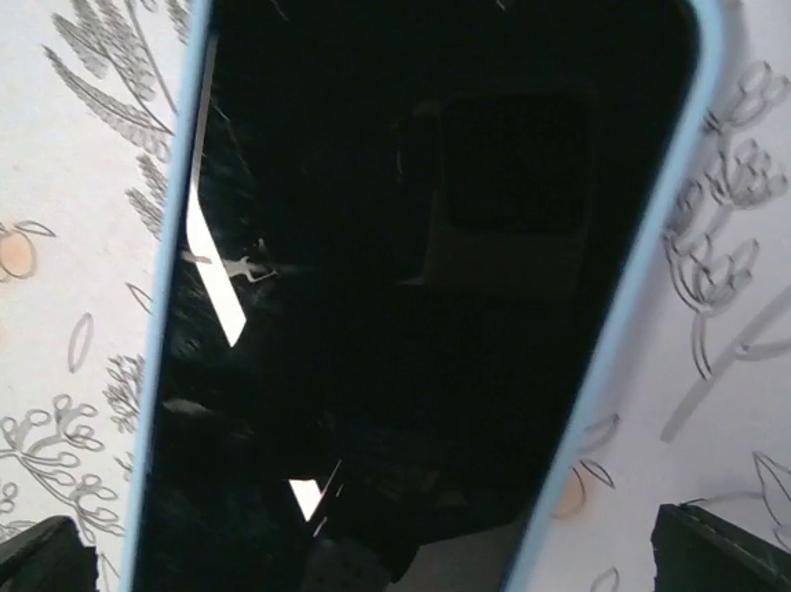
Distance from the fingertips to the light blue case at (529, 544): 3.8 cm.
Ignoring sideways offset, the phone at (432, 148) is ahead of the fingertips along the approach axis by 3.1 cm.
Measured sideways from the fingers, the position of the phone is 0.9 cm right.
The vertical component of the phone's offset from the gripper axis, in the wrist image, is 5.8 cm up.
